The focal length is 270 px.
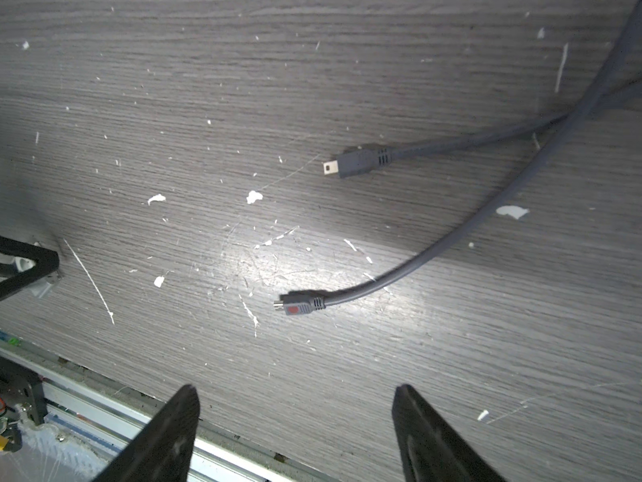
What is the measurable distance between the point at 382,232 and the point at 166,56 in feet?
0.513

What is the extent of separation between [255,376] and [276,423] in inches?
1.61

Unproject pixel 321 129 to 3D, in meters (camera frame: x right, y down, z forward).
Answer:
(-0.001, -0.055, 0.145)

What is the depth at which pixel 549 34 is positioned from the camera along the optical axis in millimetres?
117

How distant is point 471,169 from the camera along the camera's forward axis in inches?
5.32

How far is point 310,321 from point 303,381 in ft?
0.152

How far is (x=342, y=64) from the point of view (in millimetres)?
135

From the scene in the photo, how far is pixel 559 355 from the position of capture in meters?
0.149

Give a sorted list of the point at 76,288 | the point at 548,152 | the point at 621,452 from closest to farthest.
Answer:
the point at 548,152 → the point at 621,452 → the point at 76,288

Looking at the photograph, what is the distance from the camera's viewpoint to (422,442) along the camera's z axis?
79 mm

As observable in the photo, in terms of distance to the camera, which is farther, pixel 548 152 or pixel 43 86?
pixel 43 86

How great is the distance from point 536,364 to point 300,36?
0.201m

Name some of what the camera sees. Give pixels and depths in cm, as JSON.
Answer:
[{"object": "grey mini-USB plug", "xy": [356, 161], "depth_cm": 13.9}, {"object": "red-marked plug", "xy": [299, 306], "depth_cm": 17.1}]

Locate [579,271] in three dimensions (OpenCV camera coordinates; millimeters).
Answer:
(121, 14, 137)

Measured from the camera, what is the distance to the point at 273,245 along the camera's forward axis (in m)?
0.168

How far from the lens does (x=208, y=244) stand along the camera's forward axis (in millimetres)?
179

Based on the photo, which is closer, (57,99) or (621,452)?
(621,452)

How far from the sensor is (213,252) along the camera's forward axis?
0.180 meters
